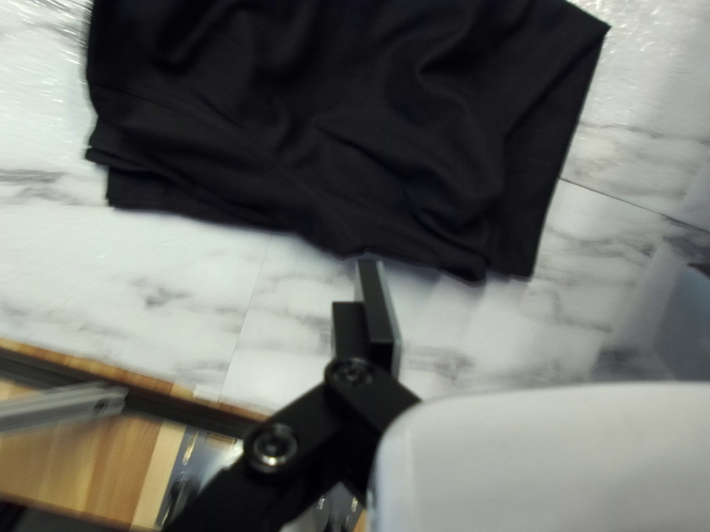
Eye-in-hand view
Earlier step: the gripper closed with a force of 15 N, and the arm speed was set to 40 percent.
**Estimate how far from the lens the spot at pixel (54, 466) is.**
18.4 in

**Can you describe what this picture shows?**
A black gripper with a white housing reaches toward folded dark cloth on a white marble-patterned surface, with some wood visible at the lower left.

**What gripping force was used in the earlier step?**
15 N

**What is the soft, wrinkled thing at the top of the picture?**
A piece of black fabric

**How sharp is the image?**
The image is somewhat blurry, as if the camera was moving.

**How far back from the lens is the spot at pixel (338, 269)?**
17.1 in

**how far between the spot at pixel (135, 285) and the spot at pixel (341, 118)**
8.5 in

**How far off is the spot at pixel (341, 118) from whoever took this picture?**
15.2 in

